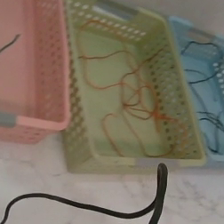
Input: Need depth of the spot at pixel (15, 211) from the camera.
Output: 42.3 cm
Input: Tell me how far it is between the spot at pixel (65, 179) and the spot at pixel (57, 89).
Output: 12.2 cm
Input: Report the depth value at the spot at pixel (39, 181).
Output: 45.7 cm
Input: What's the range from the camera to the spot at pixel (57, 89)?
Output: 46.3 cm
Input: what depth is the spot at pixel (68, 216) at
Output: 45.6 cm
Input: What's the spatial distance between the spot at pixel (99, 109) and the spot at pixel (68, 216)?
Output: 18.7 cm
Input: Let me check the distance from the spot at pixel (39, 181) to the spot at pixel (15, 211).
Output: 5.0 cm
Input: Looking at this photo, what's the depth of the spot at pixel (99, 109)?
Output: 57.1 cm
